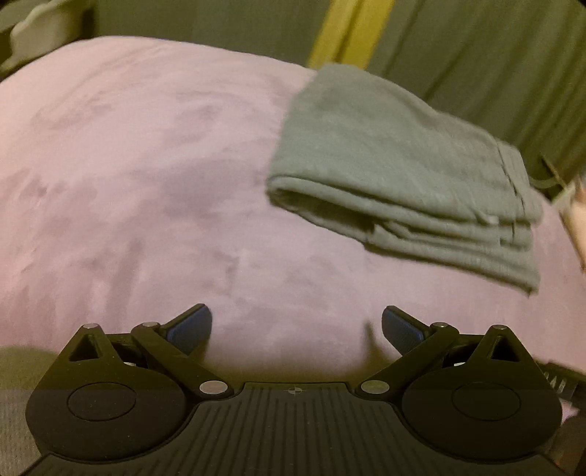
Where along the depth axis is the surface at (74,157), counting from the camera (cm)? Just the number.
18.7
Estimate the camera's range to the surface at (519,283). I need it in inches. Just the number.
10.0
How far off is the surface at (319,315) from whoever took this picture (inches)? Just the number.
6.8
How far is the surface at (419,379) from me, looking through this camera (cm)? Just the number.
6.1
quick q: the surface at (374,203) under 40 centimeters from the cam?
Yes.
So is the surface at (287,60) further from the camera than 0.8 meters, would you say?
Yes.
